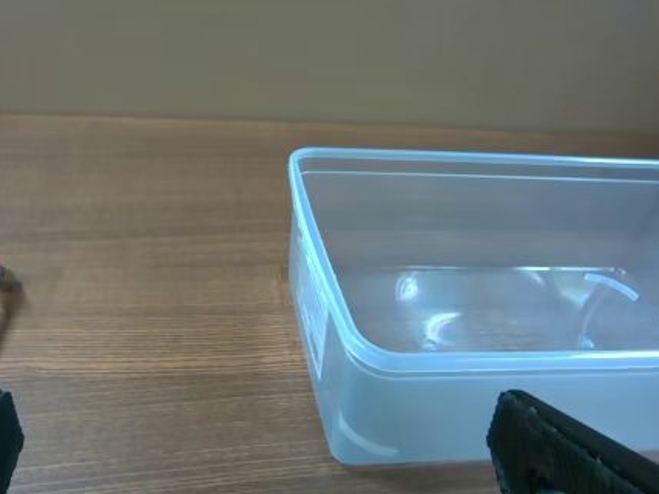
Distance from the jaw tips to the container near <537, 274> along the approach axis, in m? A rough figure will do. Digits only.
0.28

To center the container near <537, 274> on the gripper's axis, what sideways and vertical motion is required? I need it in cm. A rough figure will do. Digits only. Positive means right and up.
[23, -13]

